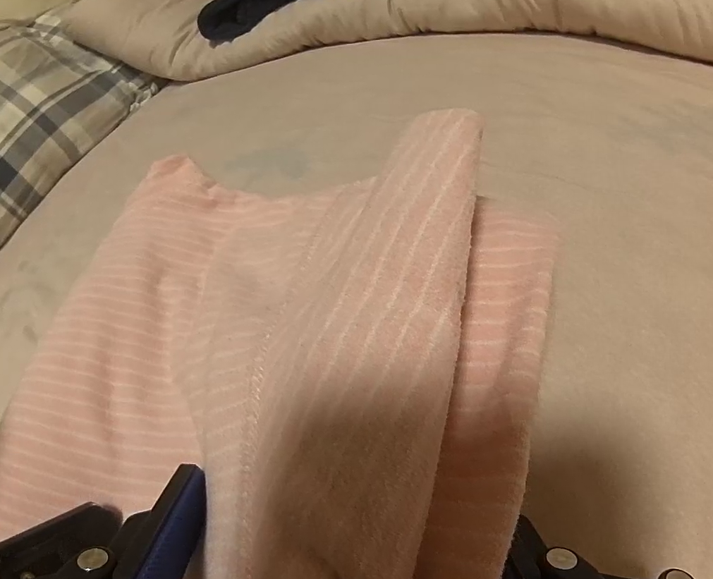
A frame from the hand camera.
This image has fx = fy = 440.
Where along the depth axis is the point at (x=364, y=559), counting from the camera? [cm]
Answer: About 6.8 centimetres.
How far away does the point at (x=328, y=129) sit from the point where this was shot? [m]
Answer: It's 0.276 metres away.
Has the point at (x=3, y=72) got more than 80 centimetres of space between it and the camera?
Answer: no
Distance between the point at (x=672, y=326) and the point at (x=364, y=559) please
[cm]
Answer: Somewhere around 12.3 centimetres.
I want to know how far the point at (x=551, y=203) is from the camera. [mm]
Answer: 173 millimetres or so.
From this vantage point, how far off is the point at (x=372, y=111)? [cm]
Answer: I'd estimate 27.8 centimetres.
